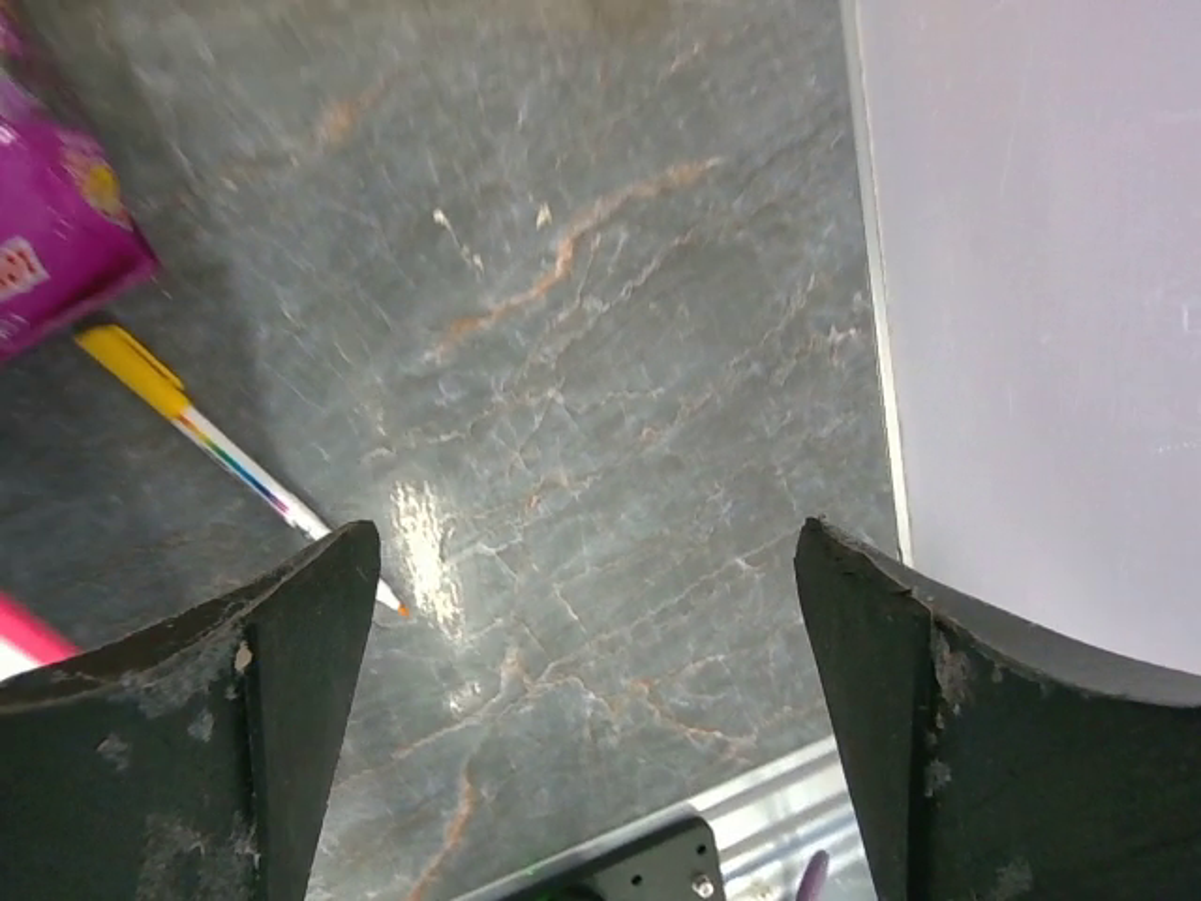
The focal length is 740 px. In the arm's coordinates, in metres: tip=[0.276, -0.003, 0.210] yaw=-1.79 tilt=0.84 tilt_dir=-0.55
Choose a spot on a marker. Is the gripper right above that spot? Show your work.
Marker: at (115, 348)
Spot straight below the gripper: (435, 451)
Error right in the picture ≈ -0.125 m
Error up in the picture ≈ 0.046 m
Picture right, in the arm's axes = (cos(yaw), sin(yaw)) = (cos(-1.79), sin(-1.79)) = (-0.217, -0.976)
Picture up, in the arm's axes = (-sin(yaw), cos(yaw)) = (0.976, -0.217)
Move = error right * picture right + error up * picture up = -0.125 * (-0.217, -0.976) + 0.046 * (0.976, -0.217) = (0.072, 0.112) m
Target = tip + move = (0.276, -0.003) + (0.072, 0.112) = (0.348, 0.109) m
Length of the move = sqrt(0.072^2 + 0.112^2) = 0.133 m
Lined up (within 0.02 m)? 0.133 >= 0.02, so no
